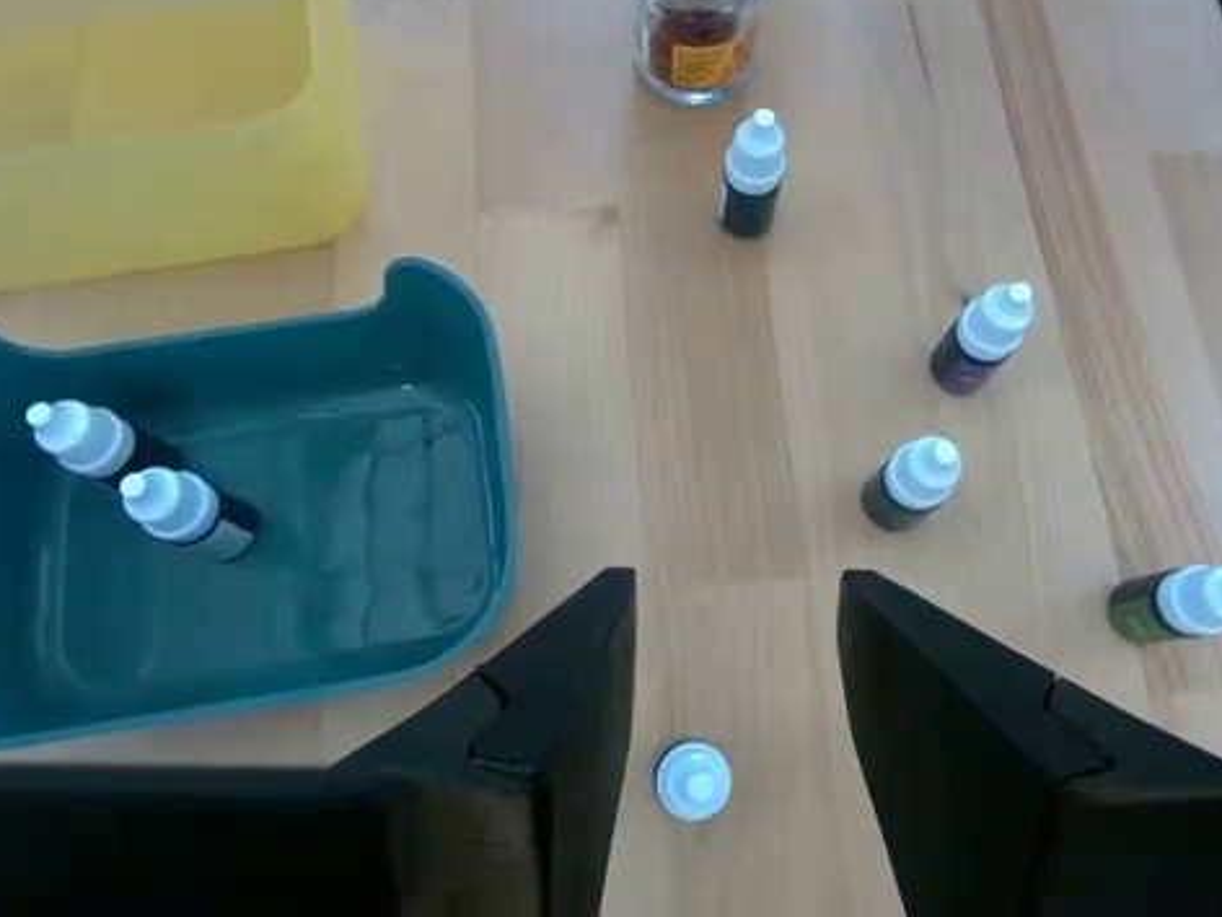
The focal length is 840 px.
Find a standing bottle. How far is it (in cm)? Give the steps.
Location: (692, 781)
Endpoints: (693, 739), (693, 822)
Apparent span = 822 - 739 = 83 px
Physical span ≈ 2.0 cm
Depth = focal length · physical span / apparent span = 840 · 2.0 / 83 = 20.2 cm
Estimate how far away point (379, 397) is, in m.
0.258
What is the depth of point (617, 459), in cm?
25.7
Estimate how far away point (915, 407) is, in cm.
26.5
